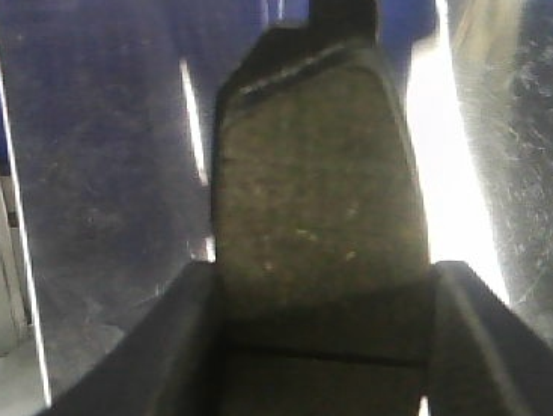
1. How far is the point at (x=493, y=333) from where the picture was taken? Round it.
Depth: 9 centimetres.
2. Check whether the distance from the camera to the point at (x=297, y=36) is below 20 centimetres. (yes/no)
yes
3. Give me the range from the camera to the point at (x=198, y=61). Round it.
Depth: 43 centimetres.
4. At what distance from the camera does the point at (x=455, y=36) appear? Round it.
Roughly 49 centimetres from the viewpoint.
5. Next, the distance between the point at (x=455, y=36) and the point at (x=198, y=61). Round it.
Best guess: 18 centimetres.
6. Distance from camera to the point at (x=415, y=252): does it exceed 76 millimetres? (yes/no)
yes
